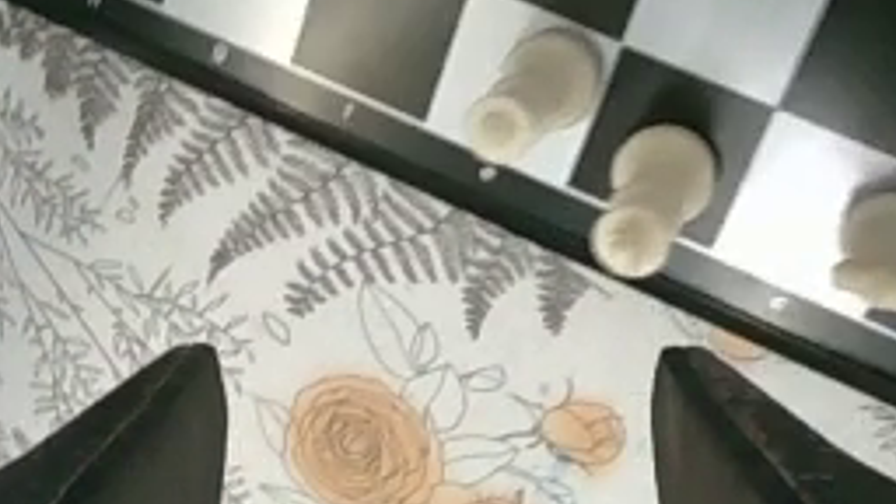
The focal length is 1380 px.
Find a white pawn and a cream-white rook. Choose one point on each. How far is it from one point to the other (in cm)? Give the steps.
White pawn: pixel (659, 169), depth ≈ 25.8 cm
Cream-white rook: pixel (544, 92), depth ≈ 26.4 cm
Gap in the image plane ≈ 2.6 cm
Depth gap = 26.4 - 25.8 = 0.6 cm
Distance = √(gap in the image plane² + depth gap²) = √(2.6² + 0.6²) = 2.7 cm
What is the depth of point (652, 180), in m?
0.26
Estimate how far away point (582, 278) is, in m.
0.30
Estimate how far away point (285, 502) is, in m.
0.35
